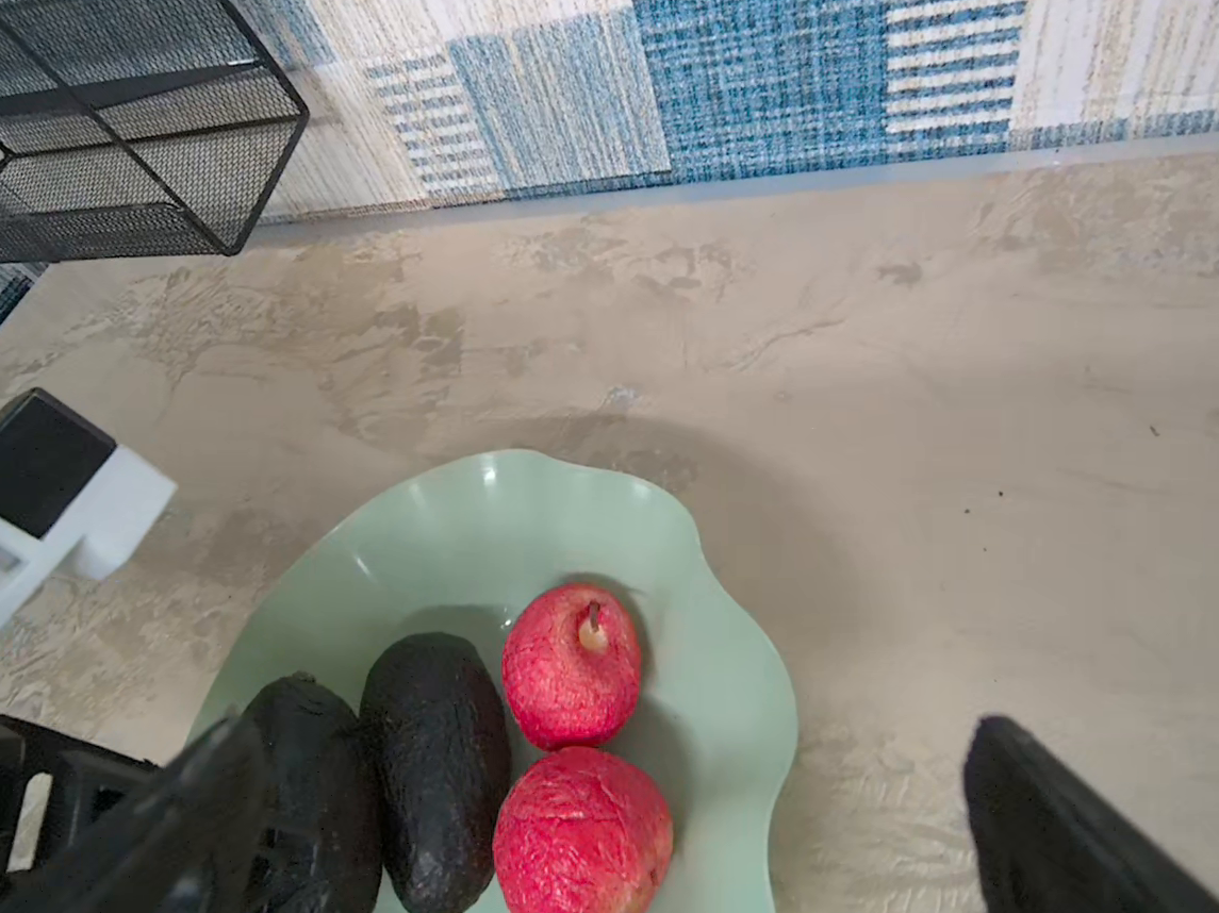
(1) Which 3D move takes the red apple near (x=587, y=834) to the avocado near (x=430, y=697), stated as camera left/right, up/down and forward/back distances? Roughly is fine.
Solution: left: 0.06 m; up: 0.02 m; forward: 0.04 m
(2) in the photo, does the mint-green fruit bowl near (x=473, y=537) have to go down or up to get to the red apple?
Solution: down
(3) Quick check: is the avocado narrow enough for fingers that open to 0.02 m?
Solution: no
